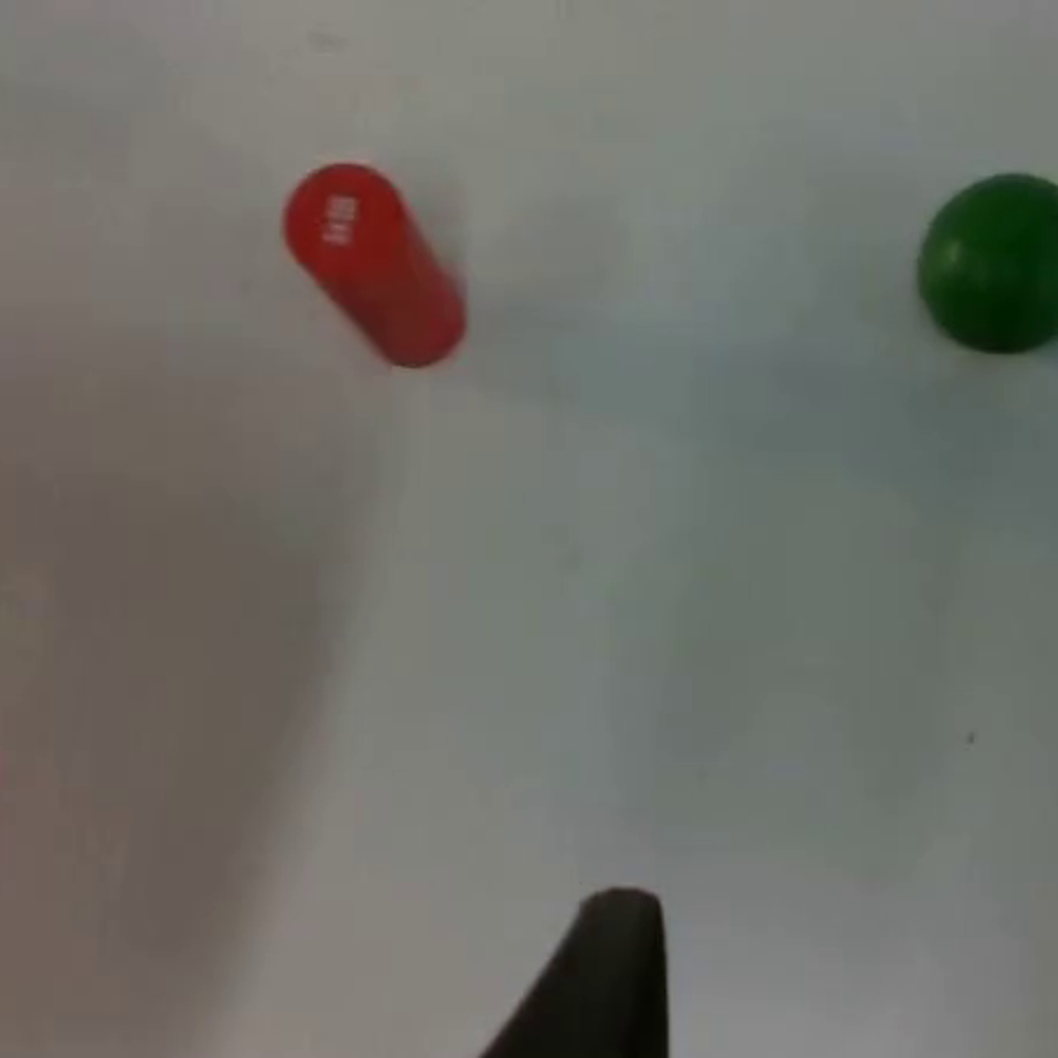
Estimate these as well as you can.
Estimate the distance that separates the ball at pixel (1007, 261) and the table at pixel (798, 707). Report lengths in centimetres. That's roughly 12.2 centimeters.
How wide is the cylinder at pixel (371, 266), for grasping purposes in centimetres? It measures about 2.6 centimeters.
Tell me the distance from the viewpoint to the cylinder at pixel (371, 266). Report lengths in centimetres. The cylinder at pixel (371, 266) sits about 33.5 centimeters away.
